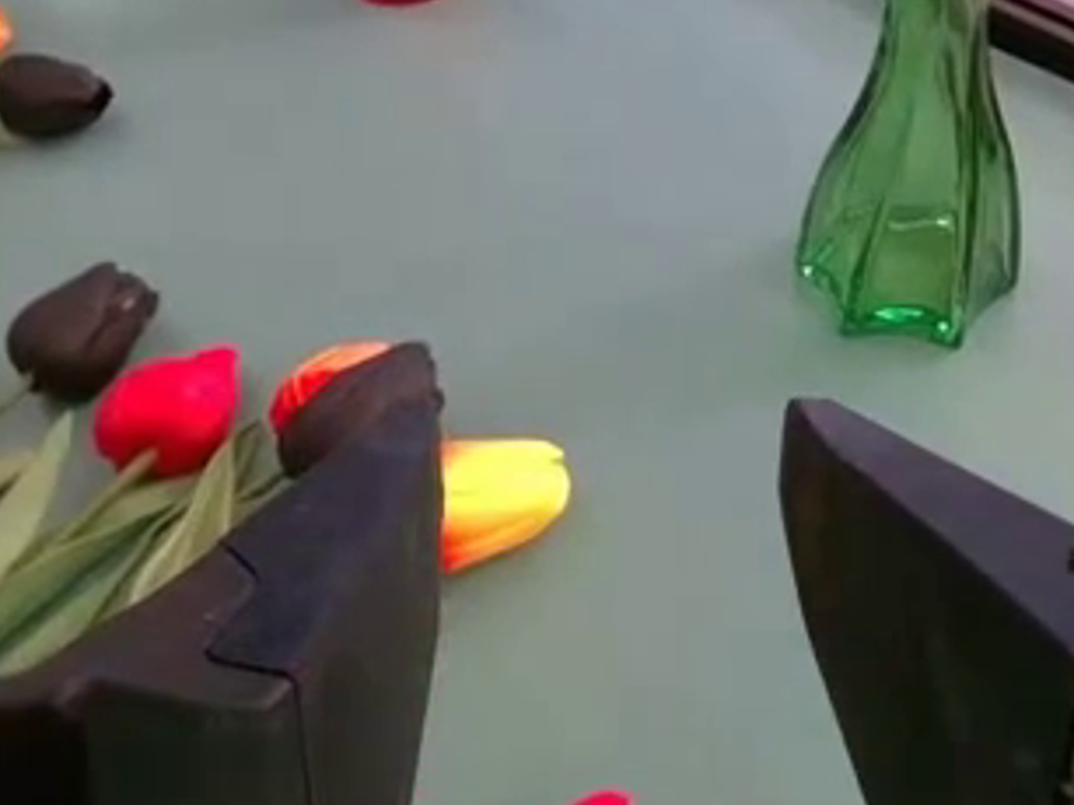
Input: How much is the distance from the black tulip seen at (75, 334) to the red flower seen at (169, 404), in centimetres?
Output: About 4.7 cm.
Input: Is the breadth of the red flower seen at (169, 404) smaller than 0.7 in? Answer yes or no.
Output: No.
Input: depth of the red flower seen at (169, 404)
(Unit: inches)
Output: About 12.7 in.
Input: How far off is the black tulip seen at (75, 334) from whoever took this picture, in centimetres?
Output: About 34.5 cm.
